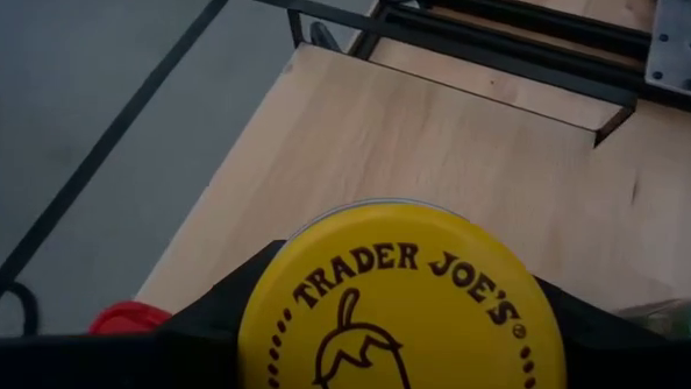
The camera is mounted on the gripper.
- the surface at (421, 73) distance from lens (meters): 0.43
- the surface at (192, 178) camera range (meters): 1.25
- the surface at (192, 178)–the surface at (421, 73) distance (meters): 1.02
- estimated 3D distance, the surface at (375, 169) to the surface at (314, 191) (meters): 0.04
